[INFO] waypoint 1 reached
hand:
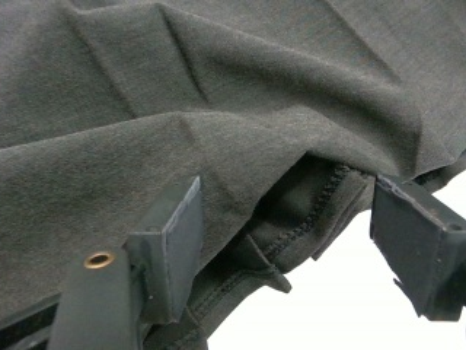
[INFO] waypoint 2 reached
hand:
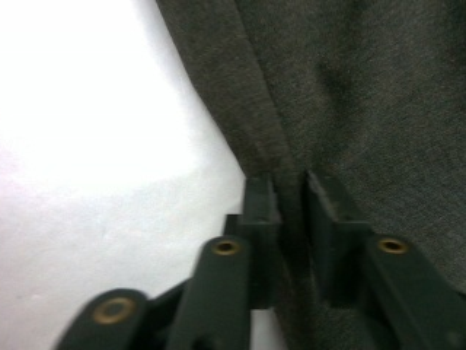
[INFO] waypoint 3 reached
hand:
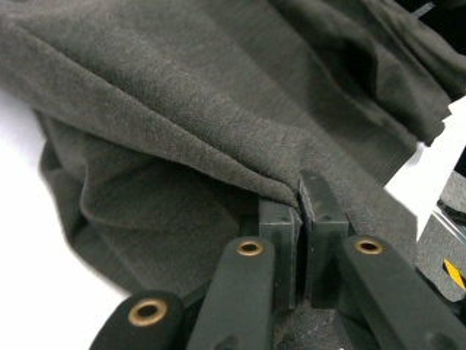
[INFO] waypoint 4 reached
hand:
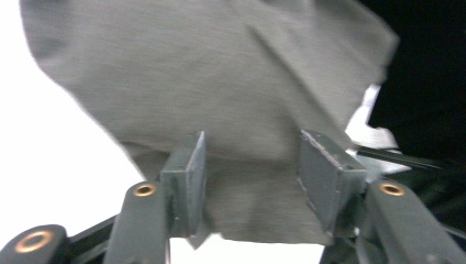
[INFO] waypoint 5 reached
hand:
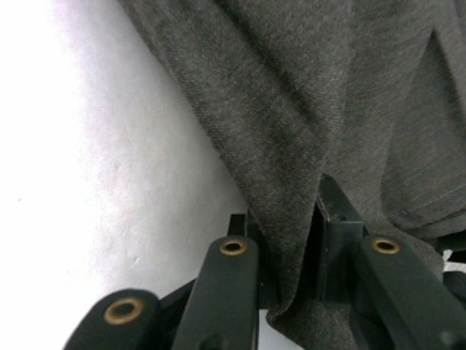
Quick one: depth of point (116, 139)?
0.132 m
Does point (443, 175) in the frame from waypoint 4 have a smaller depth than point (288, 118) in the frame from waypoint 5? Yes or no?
no
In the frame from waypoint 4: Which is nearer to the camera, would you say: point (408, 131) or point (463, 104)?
point (463, 104)
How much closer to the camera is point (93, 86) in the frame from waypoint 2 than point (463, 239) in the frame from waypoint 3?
1.086 m
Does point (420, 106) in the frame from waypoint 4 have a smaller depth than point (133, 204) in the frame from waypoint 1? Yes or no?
no
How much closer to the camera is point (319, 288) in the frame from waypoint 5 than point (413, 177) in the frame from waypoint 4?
1.135 m
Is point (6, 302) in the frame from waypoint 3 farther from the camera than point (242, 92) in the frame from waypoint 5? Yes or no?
yes
